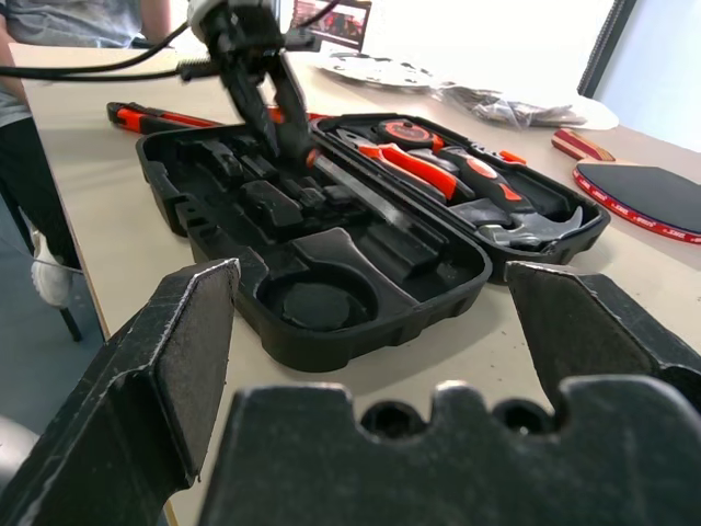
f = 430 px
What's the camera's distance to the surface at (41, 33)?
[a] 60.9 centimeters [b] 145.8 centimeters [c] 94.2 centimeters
c
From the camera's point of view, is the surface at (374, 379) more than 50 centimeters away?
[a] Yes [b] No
b
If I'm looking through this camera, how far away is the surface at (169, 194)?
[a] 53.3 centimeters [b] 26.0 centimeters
b
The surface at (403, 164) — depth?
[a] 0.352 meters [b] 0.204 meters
a
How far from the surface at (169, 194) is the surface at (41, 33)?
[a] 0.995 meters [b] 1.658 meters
a
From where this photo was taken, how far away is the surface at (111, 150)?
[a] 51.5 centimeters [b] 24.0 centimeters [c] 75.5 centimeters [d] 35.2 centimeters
d
